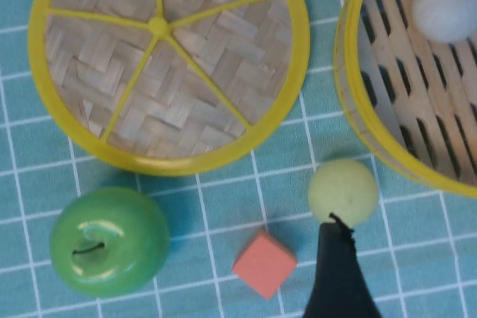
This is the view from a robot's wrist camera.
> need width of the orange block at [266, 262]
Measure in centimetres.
4
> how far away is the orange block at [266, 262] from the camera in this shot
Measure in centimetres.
33
